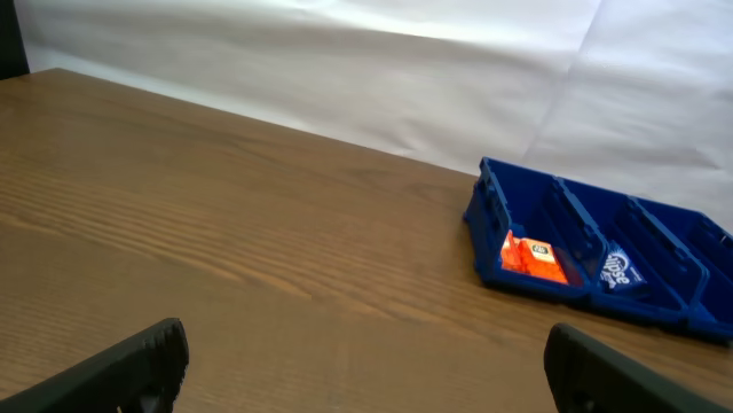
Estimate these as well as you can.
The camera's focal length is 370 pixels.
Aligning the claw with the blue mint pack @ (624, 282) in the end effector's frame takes 0.256 m right and 0.162 m down.
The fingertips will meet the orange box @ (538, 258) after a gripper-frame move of 0.171 m right, 0.146 m down and 0.262 m forward.
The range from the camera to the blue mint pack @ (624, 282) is 0.374 m.
